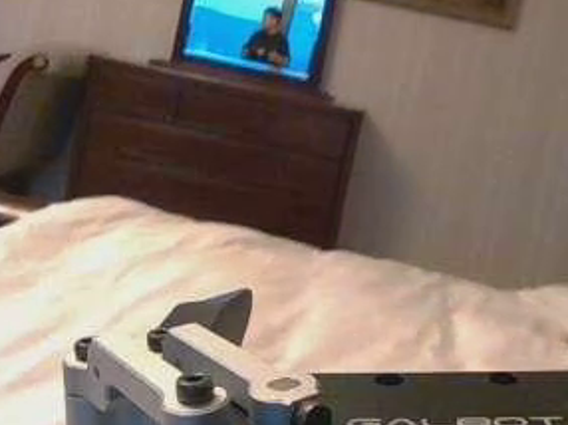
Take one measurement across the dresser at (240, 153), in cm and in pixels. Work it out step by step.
Physical size ≈ 110.5 cm
Edge pixels: (80, 121), (349, 175)
Size in pixels = sqrt((349 - 80)^2 + (175 - 121)^2) = 274 px
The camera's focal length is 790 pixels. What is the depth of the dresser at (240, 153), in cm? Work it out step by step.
Depth = focal length * physical size / size in pixels = 790 * 110.5 / 274 = 318.6 cm
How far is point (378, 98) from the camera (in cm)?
367.7
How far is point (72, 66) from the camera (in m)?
3.094
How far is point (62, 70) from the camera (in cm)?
301.6
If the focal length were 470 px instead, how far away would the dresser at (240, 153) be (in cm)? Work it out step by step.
Depth = focal length * physical size / size in pixels = 470 * 110.5 / 274 = 189.5 cm
